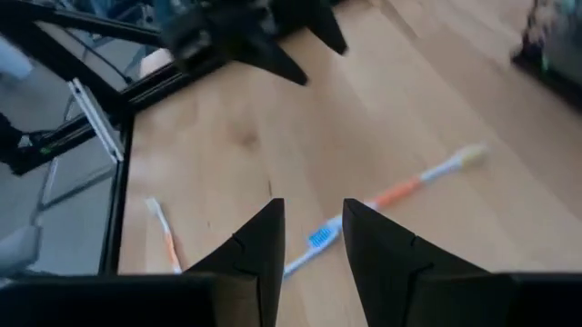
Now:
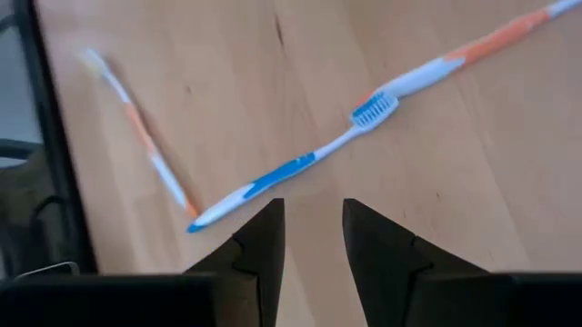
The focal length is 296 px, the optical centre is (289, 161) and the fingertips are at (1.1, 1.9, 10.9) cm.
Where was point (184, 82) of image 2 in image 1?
[207, 218]
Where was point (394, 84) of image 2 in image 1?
[334, 220]
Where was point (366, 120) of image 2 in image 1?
[317, 243]
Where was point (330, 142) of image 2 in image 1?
[295, 260]
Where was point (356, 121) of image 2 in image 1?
[311, 244]
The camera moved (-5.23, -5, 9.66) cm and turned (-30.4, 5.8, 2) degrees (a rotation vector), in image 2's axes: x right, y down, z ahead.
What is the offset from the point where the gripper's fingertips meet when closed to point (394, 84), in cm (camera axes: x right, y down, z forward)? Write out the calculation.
Match in image 1: (334, 220)
Lens distortion: small
With the camera's turn undone = (334, 220) rotated by (30.4, -5.8, -2) degrees = (303, 57)
Disparity in x = 303 - 394 = -91 px
Pixels from centre = 303 - 289 = 14 px
Depth = (focal length * move right - pixels from centre * move ahead) / disparity = (296 * (-5.23) - 14 * 9.66) / (-91) = (-1548.08 - 135.24) / (-91) = -1683.32 / (-91) = 18.5 cm
Right of the camera = (x - centre x) * depth / focal length = (394 - 289) * 18.5 / 296 = 6.6 cm
Down from the camera = (y - centre y) * depth / focal length = (84 - 161) * 18.5 / 296 = -4.8 cm
From the fingertips = (right, down, depth) - fingertips = (6.6, -4.8, 18.5) - (1.1, 1.9, 10.9) = (5.5, -6.7, 7.6) cm
Between the fingers? no
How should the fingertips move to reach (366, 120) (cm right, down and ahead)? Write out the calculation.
Match in image 1: (317, 243)
Lens distortion: small
With the camera's turn undone = (317, 243) rotated by (30.4, -5.8, -2) degrees = (286, 82)
Disparity in x = 286 - 366 = -80 px
Pixels from centre = 286 - 289 = -3 px
Depth = (focal length * move right - pixels from centre * move ahead) / disparity = (296 * (-5.23) - (-3) * 9.66) / (-80) = (-1548.08 - (-28.98)) / (-80) = -1519.1 / (-80) = 19.0 cm
Right of the camera = (x - centre x) * depth / focal length = (366 - 289) * 19.0 / 296 = 4.9 cm
Down from the camera = (y - centre y) * depth / focal length = (120 - 161) * 19.0 / 296 = -2.6 cm
From the fingertips = (right, down, depth) - fingertips = (4.9, -2.6, 19.0) - (1.1, 1.9, 10.9) = (3.8, -4.5, 8.1) cm
Between the fingers? no
